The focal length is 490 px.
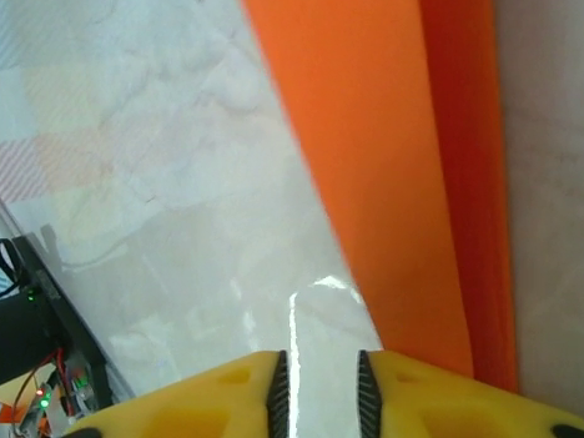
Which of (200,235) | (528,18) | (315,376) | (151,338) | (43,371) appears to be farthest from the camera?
(43,371)

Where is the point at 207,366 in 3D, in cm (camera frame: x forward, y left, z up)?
(18.8, 3.1, -5.5)

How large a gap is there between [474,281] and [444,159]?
0.78 inches

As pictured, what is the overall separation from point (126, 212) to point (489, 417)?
173 mm

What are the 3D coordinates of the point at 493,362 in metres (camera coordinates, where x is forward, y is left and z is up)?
(0.079, -0.032, -0.023)

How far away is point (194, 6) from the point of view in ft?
0.39

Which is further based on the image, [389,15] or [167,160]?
[167,160]

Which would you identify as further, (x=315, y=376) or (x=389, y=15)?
(x=315, y=376)

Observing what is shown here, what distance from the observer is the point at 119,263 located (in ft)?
0.79

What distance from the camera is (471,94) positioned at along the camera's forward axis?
2.63 inches

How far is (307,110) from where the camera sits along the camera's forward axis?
9.2cm

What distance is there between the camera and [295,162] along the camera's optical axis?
107 mm

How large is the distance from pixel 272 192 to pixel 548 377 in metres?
0.07

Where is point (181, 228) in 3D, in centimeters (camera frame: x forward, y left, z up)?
(16.8, 3.7, -0.3)

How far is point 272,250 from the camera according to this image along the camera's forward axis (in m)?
0.12

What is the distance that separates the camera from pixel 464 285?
3.06 inches

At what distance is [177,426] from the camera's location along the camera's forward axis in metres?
0.07

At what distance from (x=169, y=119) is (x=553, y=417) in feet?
0.41

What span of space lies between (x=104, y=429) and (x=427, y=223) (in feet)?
0.18

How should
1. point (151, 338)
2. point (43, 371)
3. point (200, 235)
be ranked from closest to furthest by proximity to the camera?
1. point (200, 235)
2. point (151, 338)
3. point (43, 371)

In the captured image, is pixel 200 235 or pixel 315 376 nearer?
pixel 315 376

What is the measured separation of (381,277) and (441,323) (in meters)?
0.01

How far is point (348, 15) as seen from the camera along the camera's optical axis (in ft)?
0.25
